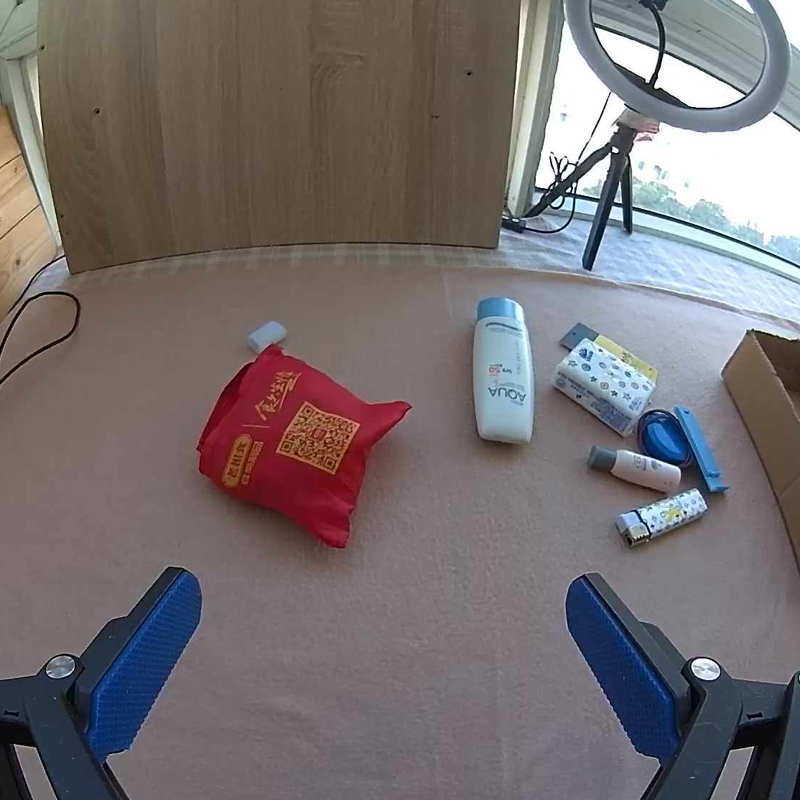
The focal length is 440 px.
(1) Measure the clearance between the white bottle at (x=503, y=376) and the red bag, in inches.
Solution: 1.9 inches
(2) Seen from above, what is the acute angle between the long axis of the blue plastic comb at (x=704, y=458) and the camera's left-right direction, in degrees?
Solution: 77 deg
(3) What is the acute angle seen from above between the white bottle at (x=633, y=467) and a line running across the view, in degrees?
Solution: 21 deg
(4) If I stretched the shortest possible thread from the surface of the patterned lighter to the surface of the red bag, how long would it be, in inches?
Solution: 6.0 inches
